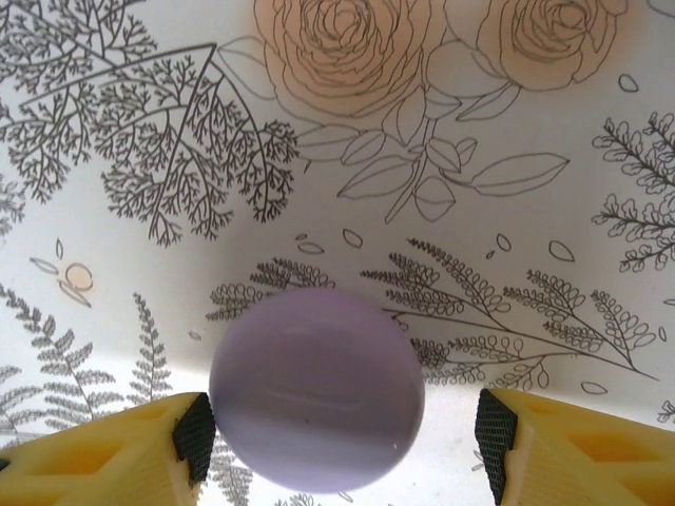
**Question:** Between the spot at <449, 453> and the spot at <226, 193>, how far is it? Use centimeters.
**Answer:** About 8.9 centimetres

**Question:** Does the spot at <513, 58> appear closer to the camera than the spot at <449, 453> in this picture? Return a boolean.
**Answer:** True

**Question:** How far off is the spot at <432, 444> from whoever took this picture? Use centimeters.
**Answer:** About 10.9 centimetres

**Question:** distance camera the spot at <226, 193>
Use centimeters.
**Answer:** About 9.7 centimetres

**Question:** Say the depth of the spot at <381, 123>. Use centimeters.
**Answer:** About 9.0 centimetres

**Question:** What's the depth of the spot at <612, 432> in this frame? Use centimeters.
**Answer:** About 7.0 centimetres

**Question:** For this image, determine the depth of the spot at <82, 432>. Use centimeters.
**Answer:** About 7.0 centimetres

